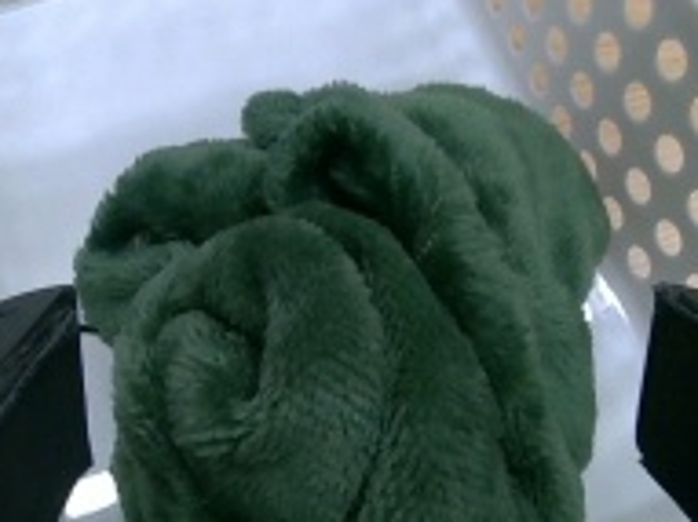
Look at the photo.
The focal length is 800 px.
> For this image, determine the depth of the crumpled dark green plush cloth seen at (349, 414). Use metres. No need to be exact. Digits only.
0.10
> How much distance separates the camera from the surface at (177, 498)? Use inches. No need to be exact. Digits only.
4
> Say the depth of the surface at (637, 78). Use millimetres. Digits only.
180
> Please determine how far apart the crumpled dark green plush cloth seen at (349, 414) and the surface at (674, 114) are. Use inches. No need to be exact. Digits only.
4
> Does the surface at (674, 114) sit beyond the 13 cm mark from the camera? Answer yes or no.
yes
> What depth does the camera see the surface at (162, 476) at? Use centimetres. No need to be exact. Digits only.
11
